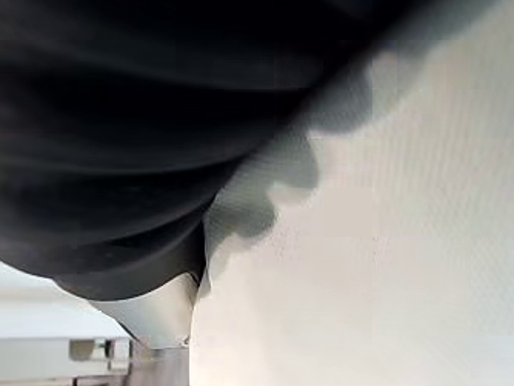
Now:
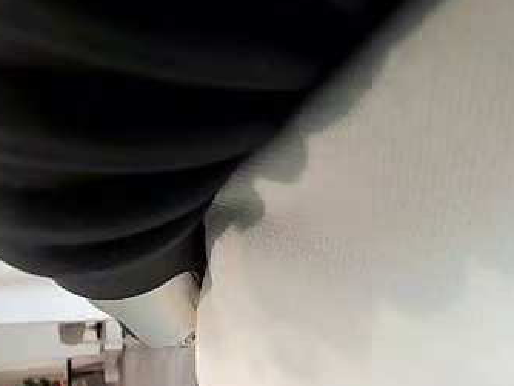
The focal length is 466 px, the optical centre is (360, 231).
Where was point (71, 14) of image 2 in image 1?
on the gripper
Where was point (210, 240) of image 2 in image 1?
on the gripper
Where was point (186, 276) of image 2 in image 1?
on the gripper
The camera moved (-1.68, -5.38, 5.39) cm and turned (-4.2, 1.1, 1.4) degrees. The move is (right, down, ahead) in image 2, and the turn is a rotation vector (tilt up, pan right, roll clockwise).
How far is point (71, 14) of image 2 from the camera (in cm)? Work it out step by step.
In image 1: it moves with the camera, so can't triangulate
Estimated depth ≈ 5.0 cm
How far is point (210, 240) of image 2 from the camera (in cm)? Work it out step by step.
In image 1: it moves with the camera, so can't triangulate
Estimated depth ≈ 9.5 cm
